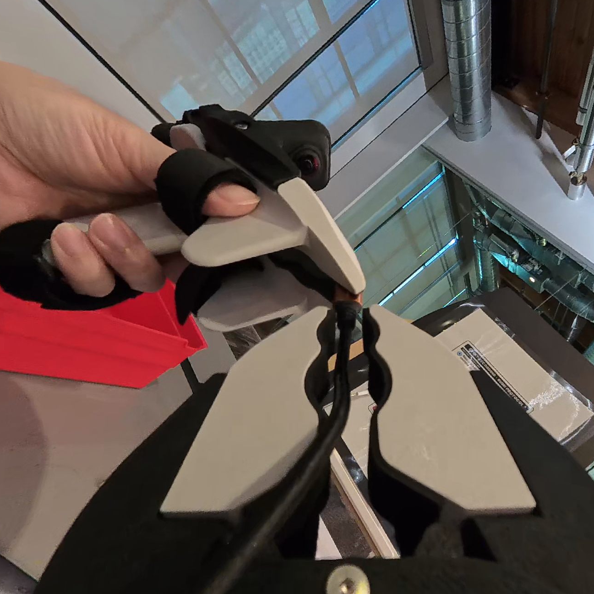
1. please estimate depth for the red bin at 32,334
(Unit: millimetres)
354 millimetres
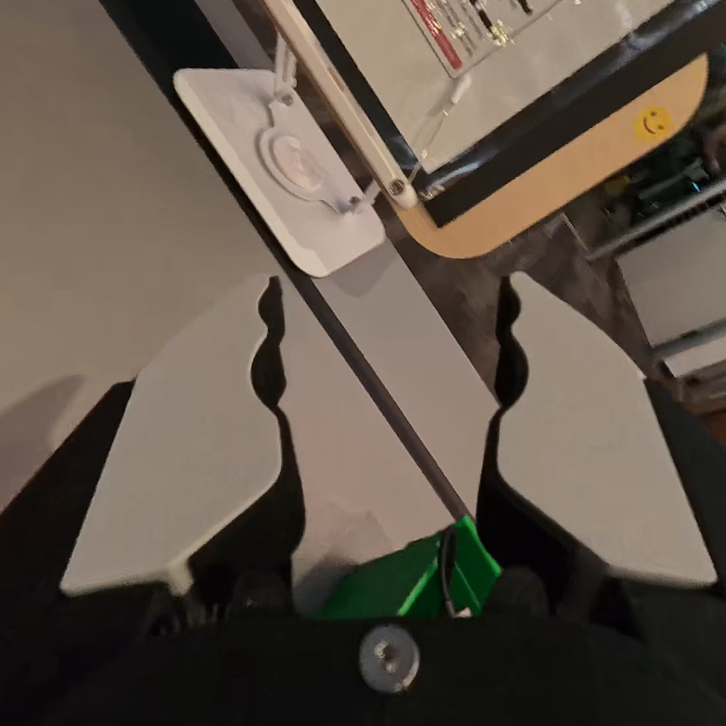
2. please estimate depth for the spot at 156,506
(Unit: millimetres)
74 millimetres
